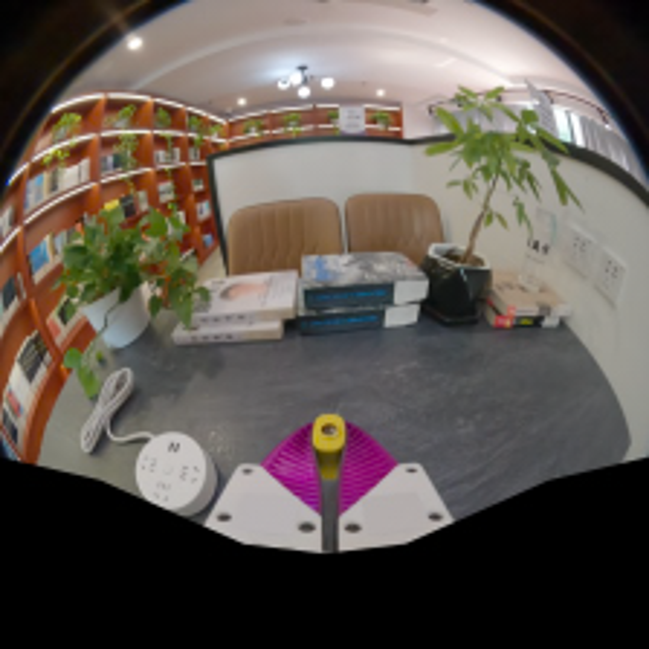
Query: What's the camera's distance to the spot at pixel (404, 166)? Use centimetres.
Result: 119.3 cm
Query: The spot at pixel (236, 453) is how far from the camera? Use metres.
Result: 0.250 m
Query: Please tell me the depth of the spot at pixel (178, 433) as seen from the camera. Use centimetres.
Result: 26.8 cm
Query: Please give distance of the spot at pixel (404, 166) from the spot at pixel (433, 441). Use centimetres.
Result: 143.7 cm
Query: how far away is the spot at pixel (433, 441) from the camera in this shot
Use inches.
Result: 9.7 in
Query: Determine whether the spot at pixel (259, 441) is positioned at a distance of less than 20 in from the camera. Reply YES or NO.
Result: YES
